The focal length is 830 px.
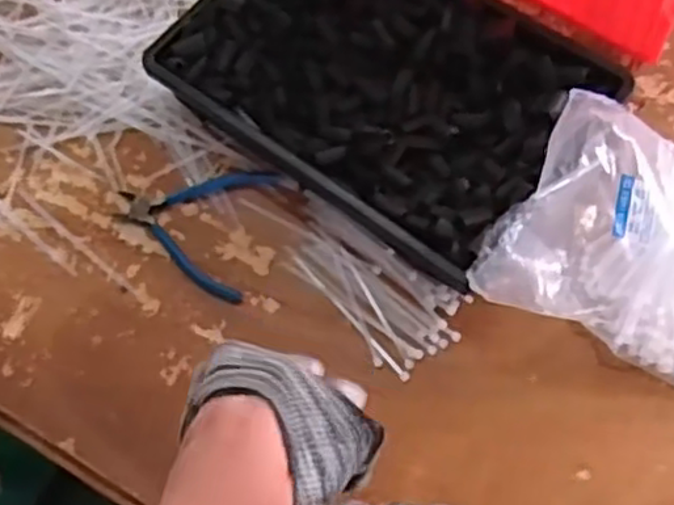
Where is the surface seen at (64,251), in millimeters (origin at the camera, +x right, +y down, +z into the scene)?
(-240, -1, 739)

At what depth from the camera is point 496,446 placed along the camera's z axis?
2.098 feet

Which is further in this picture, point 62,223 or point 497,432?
point 62,223

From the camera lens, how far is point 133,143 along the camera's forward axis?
77.8cm

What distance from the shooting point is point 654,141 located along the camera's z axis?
68.4 cm

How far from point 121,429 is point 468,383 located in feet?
0.934

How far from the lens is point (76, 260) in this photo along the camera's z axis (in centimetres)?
73.4

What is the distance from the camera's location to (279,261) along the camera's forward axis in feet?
2.365

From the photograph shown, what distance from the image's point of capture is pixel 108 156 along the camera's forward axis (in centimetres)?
77.6

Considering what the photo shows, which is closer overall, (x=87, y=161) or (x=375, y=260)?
(x=375, y=260)

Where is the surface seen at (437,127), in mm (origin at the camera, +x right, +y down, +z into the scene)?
(88, -109, 720)

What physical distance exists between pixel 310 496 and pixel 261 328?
32.3 cm

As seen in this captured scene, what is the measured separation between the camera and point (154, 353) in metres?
0.702

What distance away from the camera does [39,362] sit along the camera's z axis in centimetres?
70.3

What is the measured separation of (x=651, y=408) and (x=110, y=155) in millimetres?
521

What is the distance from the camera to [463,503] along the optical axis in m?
0.627

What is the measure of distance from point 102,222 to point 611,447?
18.60 inches

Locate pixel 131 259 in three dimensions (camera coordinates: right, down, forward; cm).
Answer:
(-18.0, 0.6, 73.5)

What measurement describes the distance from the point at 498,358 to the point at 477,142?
18.7 cm

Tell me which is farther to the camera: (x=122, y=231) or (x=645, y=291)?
(x=122, y=231)

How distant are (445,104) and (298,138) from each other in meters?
0.135
